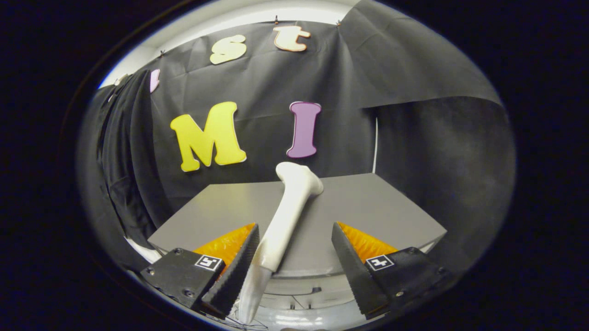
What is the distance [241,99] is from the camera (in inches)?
21.43

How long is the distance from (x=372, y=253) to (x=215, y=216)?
0.847 ft

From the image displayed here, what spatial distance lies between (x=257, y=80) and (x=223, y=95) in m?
0.170

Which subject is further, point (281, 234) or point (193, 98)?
point (193, 98)

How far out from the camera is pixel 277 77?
532 mm

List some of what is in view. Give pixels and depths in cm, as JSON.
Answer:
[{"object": "grey tabletop", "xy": [368, 207], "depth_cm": 22.6}, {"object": "white garment steamer", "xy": [287, 216], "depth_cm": 16.9}]

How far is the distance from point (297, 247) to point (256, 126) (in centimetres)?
56.8

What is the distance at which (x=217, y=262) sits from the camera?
6.2 cm

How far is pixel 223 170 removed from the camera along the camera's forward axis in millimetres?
623

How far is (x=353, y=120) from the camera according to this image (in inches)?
23.92

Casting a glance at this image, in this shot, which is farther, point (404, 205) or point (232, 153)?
point (232, 153)

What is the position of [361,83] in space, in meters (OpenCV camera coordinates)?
(0.273, -0.418, 0.495)

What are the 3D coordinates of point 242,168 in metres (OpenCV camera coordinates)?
(-0.255, -0.001, 0.638)

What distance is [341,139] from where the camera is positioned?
65.4 centimetres

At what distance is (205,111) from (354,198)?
0.690 metres

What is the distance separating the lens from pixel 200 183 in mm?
614

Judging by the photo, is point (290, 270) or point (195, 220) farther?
point (195, 220)

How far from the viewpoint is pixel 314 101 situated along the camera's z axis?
0.594 metres
